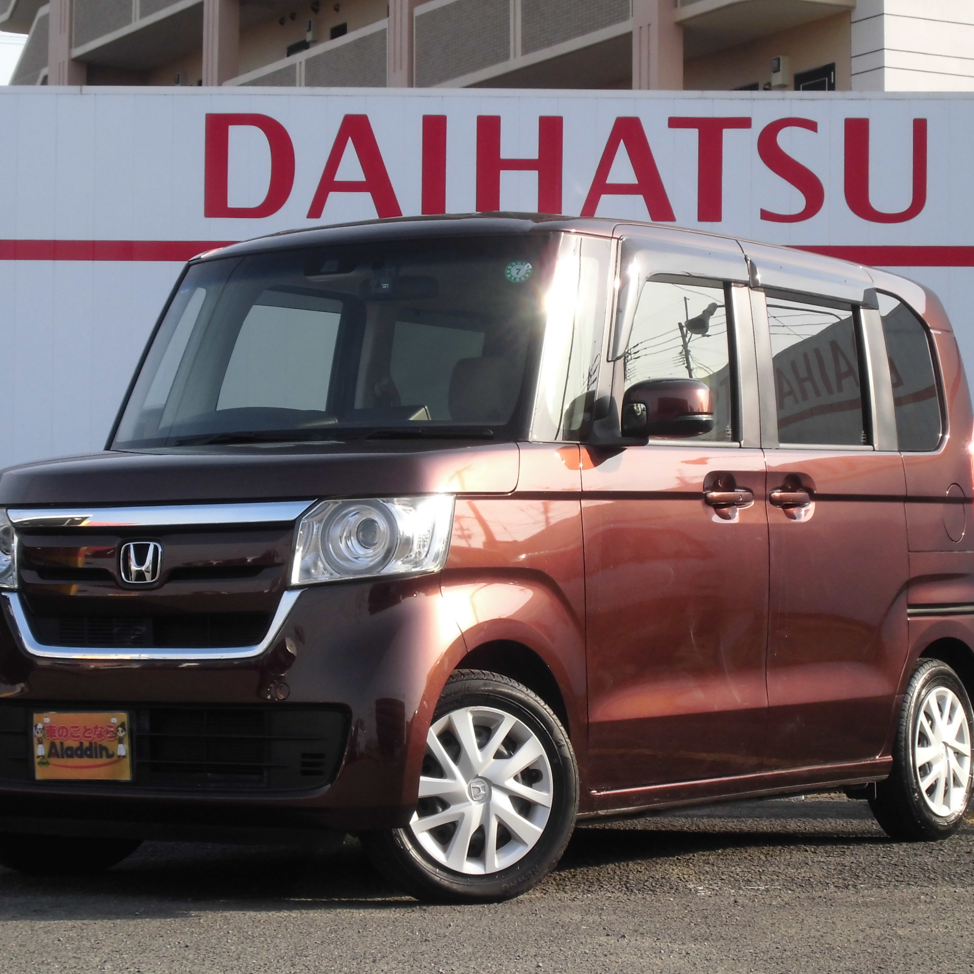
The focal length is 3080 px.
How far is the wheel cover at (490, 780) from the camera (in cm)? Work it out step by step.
Opposite edges: (480, 705), (480, 875)
True size ≈ 40.1 cm
Size in pixels = 875 - 705 = 170 px
Depth = focal length · true size / size in pixels = 3080 · 40.1 / 170 = 726.5 cm
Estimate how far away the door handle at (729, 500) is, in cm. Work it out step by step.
Opposite edges: (703, 499), (754, 499)
True size ≈ 13.5 cm
Size in pixels = 754 - 703 = 51 px
Depth = focal length · true size / size in pixels = 3080 · 13.5 / 51 = 815.3 cm
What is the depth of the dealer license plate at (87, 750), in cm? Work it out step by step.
Opposite edges: (34, 746), (128, 746)
True size ≈ 22.7 cm
Size in pixels = 128 - 34 = 94 px
Depth = focal length · true size / size in pixels = 3080 · 22.7 / 94 = 743.8 cm
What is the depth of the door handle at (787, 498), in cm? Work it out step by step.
Opposite edges: (767, 498), (812, 498)
True size ≈ 12.3 cm
Size in pixels = 812 - 767 = 45 px
Depth = focal length · true size / size in pixels = 3080 · 12.3 / 45 = 841.9 cm
